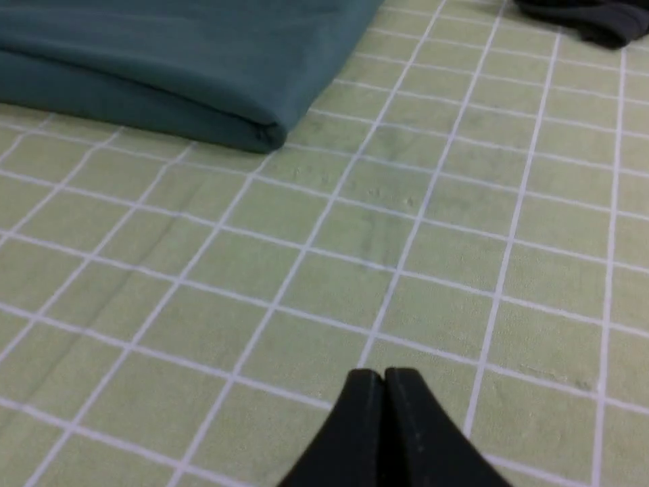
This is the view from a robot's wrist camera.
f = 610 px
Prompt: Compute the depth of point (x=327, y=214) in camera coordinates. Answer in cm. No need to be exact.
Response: about 33 centimetres

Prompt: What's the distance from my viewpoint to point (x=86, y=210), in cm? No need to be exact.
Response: about 35 centimetres

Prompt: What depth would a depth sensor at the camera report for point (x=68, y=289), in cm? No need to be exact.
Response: about 31 centimetres

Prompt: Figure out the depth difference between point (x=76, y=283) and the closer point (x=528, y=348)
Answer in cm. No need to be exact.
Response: about 4 centimetres

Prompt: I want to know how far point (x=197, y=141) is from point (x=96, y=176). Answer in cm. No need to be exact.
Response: about 6 centimetres

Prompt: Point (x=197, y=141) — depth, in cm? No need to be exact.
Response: about 39 centimetres

